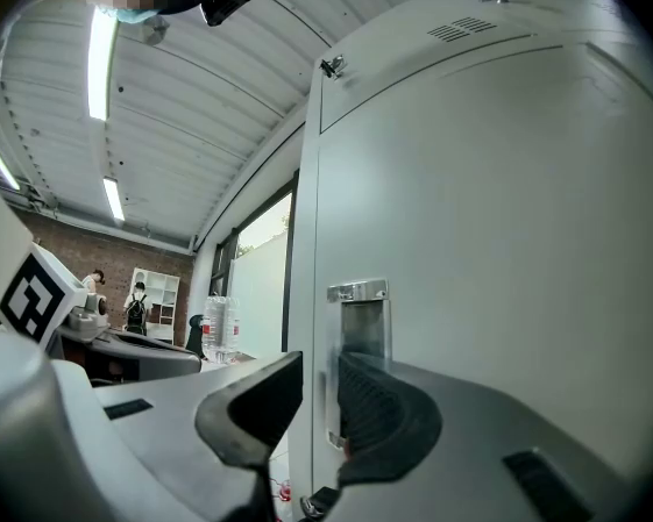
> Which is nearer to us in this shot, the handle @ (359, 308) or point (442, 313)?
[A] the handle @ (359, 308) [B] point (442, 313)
B
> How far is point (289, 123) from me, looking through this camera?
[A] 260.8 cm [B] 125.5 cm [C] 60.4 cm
B
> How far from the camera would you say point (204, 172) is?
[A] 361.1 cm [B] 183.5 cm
B
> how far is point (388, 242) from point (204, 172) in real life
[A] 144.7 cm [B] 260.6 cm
B
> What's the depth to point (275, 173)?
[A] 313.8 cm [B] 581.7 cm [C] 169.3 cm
C
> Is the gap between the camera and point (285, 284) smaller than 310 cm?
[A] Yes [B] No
A
